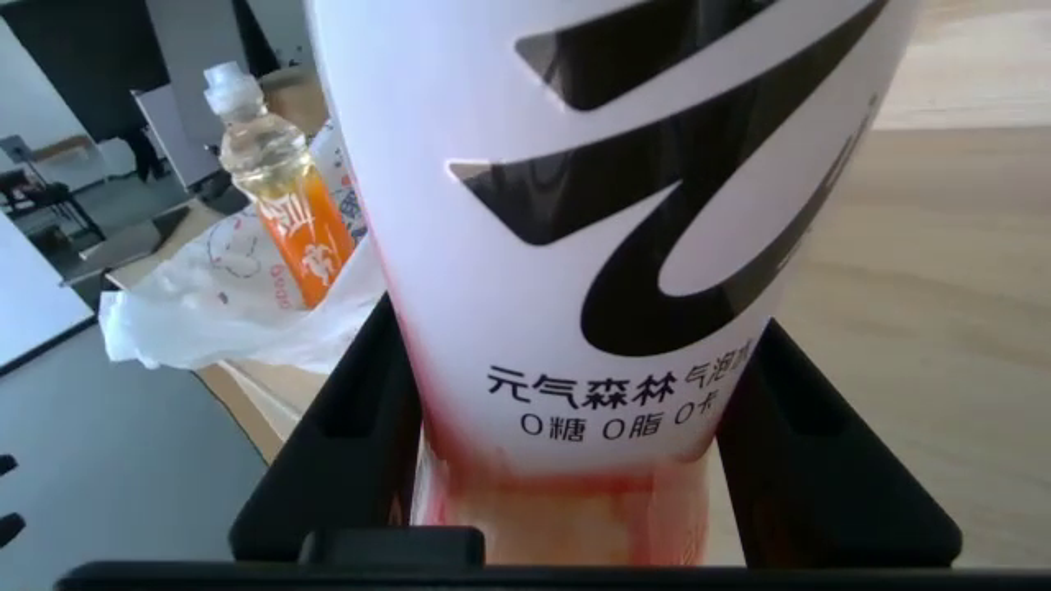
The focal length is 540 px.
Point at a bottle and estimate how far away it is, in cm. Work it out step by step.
Location: (265, 156)
Edges: (248, 195), (312, 158)
Size in the image = sqrt((312 - 248)^2 + (195 - 158)^2) = 74 px
Actual size: about 6.0 cm
Depth = focal length * actual size / size in the image = 540 * 6.0 / 74 = 43.8 cm
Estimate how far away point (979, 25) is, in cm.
41.2
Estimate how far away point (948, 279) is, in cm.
32.0
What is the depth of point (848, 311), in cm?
32.4
